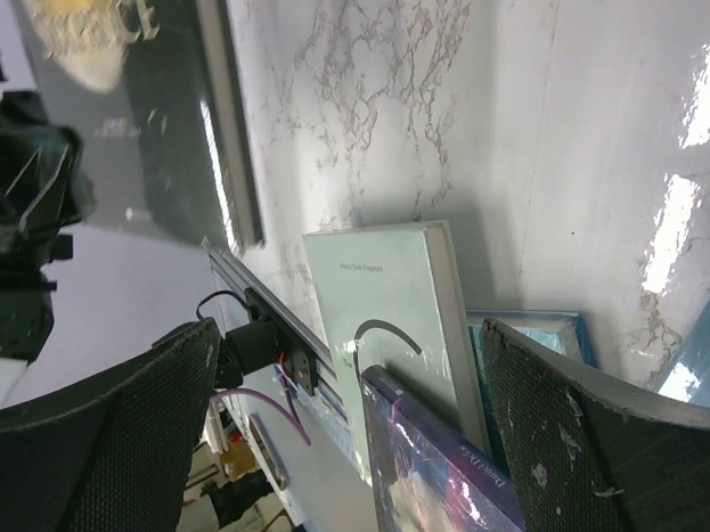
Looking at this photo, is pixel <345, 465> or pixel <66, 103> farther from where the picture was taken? pixel <345, 465>
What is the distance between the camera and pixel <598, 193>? 18.5 cm
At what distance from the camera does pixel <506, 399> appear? 12.2 cm
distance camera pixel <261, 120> 45.3 cm
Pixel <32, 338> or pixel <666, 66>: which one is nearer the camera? pixel <666, 66>
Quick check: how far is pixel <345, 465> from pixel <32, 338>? 36.3 cm
